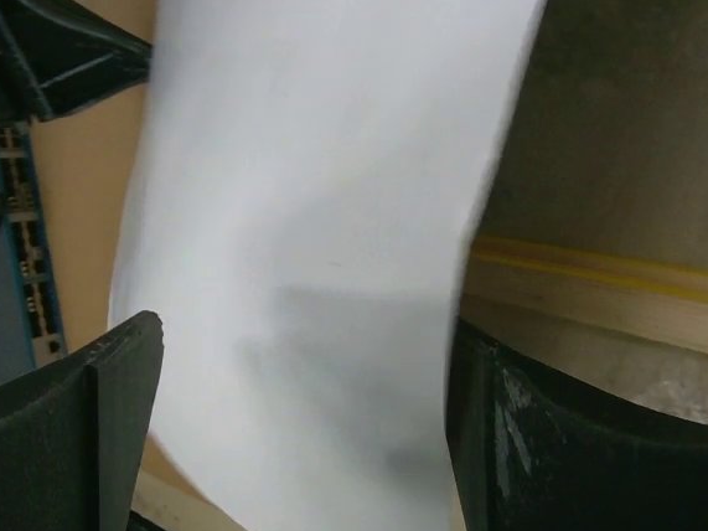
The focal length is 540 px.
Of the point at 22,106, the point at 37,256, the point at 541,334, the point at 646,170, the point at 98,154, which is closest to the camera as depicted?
the point at 646,170

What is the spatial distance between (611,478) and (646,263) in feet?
0.444

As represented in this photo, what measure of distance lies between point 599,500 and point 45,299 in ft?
1.954

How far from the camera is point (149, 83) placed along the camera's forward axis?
0.332 metres

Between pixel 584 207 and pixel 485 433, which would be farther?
pixel 584 207

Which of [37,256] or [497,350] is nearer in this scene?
[497,350]

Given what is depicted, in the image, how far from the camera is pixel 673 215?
6.95 inches

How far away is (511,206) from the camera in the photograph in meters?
0.210

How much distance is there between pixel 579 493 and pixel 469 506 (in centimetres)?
5.1

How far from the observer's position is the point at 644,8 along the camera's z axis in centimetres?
17.3

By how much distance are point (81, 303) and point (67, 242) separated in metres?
0.063

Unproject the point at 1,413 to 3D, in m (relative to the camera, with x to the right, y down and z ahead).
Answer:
(-0.051, 0.021, 0.072)

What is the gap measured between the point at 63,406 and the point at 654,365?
17.9cm

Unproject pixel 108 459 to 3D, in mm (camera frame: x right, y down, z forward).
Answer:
(-49, 39, 103)

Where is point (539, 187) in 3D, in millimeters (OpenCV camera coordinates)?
(67, -28, 202)

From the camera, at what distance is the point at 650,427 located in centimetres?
7.4

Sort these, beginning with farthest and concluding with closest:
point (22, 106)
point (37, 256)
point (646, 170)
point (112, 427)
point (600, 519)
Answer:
point (37, 256)
point (22, 106)
point (646, 170)
point (112, 427)
point (600, 519)

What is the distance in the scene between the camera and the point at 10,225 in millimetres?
527

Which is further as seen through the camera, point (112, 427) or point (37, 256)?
point (37, 256)

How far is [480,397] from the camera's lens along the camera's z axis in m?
0.112

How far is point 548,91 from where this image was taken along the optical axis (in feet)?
0.640

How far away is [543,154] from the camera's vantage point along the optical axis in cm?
20.0

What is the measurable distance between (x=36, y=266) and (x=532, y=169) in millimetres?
526
